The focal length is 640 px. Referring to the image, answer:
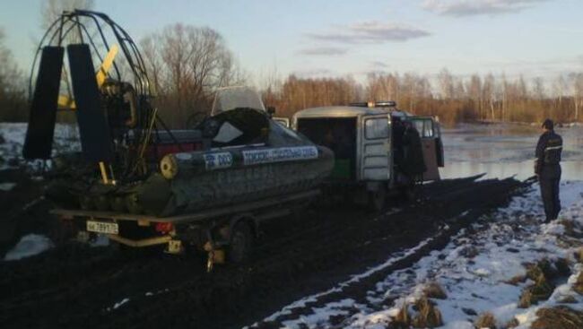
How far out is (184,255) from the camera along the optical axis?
352 inches

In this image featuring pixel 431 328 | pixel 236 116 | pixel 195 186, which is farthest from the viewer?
pixel 236 116

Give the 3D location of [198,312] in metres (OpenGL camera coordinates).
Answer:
(-0.94, -1.49, -6.43)

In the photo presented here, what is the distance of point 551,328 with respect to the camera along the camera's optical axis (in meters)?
5.21

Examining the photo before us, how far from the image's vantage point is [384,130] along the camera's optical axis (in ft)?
44.0

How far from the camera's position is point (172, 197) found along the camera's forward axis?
7.22 meters

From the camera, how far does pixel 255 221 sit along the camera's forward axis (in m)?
8.86

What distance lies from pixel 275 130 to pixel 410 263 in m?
3.00

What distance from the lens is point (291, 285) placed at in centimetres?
760

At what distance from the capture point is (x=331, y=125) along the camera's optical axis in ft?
48.2

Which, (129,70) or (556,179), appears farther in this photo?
(556,179)

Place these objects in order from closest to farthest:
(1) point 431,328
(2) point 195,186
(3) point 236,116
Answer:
(1) point 431,328 < (2) point 195,186 < (3) point 236,116

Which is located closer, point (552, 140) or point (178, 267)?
point (178, 267)

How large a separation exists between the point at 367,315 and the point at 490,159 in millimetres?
29136

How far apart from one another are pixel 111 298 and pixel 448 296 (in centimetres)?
360

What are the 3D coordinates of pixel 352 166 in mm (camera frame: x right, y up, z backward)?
(1358, -40, -14070)

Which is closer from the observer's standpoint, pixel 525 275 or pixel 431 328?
pixel 431 328

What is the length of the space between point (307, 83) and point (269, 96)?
1748cm

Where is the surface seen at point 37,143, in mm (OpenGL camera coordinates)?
(-3175, 258, -7949)

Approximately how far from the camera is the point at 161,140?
30.9 feet

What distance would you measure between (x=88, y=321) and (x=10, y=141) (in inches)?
480

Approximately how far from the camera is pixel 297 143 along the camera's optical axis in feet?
34.0

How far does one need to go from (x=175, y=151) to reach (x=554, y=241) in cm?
603
